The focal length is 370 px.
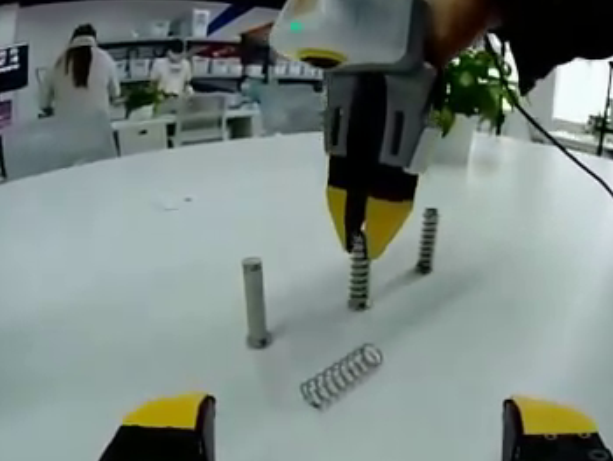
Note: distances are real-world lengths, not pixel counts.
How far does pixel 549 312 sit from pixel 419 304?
0.109 m

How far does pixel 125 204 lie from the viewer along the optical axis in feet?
1.773

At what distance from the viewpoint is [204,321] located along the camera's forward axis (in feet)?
0.842

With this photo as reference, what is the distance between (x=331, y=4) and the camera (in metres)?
0.155

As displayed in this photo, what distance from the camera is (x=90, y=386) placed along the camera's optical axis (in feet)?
0.603

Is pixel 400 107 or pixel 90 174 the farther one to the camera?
pixel 90 174

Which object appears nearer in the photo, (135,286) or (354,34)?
(354,34)

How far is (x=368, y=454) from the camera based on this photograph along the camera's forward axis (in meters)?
0.149

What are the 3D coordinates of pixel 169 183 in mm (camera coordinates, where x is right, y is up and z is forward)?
(-258, 86, 654)

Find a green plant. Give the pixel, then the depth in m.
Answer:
(489, 88), 0.777 m

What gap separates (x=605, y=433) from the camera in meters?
0.128

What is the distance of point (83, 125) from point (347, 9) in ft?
7.369

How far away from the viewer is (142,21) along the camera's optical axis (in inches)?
170.26

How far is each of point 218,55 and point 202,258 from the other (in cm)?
490.0

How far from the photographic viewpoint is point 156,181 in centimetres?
67.4

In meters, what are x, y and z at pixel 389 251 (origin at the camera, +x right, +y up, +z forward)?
(0.084, -0.021, 0.369)

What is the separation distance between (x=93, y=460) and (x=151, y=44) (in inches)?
206.68
